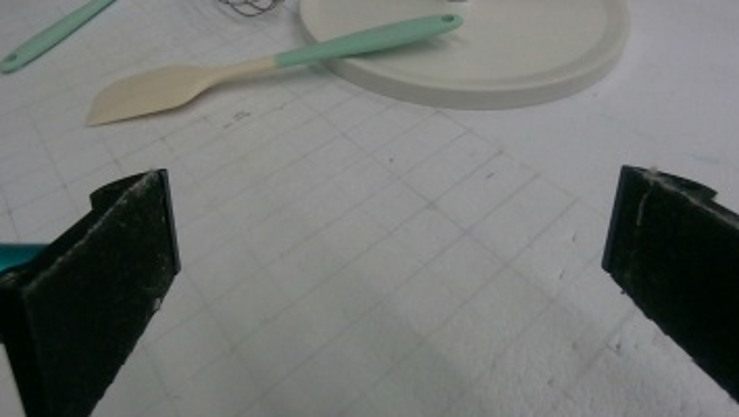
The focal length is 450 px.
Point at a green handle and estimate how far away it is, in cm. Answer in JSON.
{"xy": [392, 36], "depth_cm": 24.2}
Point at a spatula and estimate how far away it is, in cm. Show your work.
Pixel: (155, 90)
Endpoints: (92, 106), (456, 15)
Size in the image = √((456 − 92)² + (106 − 15)²) = 375 px
Actual size ≈ 20.5 cm
Distance from the camera = focal length × actual size / size in the image = 450 × 20.5 / 375 = 24.6 cm
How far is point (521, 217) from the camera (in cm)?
18.3
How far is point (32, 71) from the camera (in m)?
0.276
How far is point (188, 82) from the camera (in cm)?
24.7
